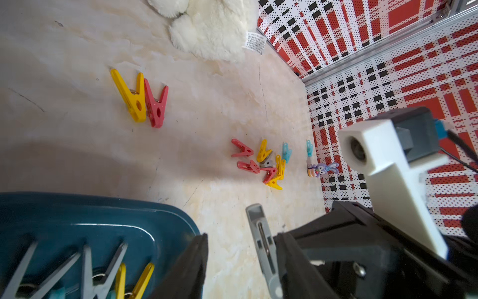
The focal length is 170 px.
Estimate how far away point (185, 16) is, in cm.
24.0
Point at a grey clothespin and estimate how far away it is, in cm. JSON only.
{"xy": [52, 279], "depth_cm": 11.9}
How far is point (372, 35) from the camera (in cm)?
59.1
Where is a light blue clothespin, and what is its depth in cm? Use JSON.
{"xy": [286, 152], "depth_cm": 45.5}
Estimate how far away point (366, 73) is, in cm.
65.1
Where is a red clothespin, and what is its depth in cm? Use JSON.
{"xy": [156, 106], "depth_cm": 20.1}
